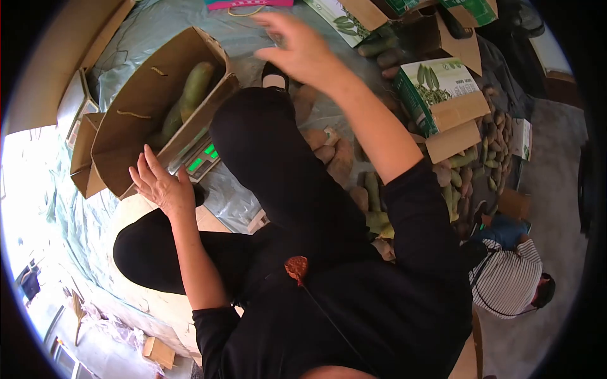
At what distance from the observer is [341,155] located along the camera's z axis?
0.634 meters

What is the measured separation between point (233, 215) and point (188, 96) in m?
0.474

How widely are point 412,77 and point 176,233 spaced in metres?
0.776

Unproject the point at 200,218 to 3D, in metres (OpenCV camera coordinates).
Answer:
(-0.386, 0.118, 0.693)

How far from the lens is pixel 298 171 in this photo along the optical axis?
29.8 centimetres

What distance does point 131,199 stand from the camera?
2.014 feet

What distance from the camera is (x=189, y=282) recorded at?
0.280m

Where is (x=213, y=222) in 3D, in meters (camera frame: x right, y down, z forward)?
(-0.326, 0.133, 0.692)

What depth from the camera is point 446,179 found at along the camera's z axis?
0.586 m

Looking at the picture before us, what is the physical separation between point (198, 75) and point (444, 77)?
0.764m

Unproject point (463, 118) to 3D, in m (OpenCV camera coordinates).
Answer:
(0.565, -0.239, 0.449)

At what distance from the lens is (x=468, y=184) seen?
2.329 ft

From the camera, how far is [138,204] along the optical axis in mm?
607

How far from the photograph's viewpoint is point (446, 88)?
459 mm

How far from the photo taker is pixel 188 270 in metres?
0.281

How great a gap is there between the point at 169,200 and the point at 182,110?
8.43 inches
